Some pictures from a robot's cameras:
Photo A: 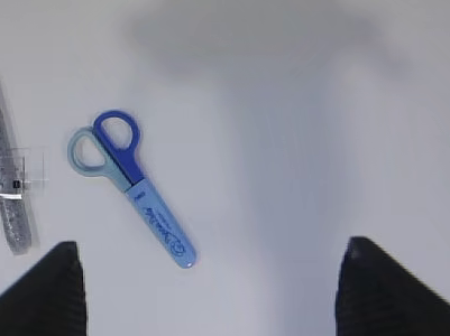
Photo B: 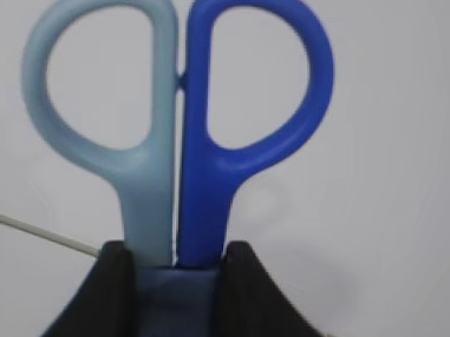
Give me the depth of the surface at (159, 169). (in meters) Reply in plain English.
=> The camera is 0.104m from the surface at (159, 169).
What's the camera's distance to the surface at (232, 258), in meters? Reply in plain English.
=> The depth is 0.109m.
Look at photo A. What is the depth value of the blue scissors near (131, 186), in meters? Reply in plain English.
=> 0.385m from the camera.
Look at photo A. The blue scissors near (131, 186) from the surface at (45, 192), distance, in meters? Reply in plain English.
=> About 0.064m.
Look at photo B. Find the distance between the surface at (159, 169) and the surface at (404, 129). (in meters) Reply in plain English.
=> approx 0.293m
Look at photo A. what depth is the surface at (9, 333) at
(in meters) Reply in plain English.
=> Somewhere near 0.083m.
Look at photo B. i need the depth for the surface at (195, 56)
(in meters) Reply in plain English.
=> Looks like 0.098m.
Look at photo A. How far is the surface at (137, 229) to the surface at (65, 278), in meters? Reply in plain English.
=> Best guess: 0.289m.
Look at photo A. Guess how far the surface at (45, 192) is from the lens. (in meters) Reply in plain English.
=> Roughly 0.394m from the viewpoint.
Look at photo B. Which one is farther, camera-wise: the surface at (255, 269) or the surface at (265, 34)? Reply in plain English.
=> The surface at (265, 34) is more distant.
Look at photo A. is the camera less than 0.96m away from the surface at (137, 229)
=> Yes
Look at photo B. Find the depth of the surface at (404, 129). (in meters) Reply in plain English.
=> It's roughly 0.370m from the lens.
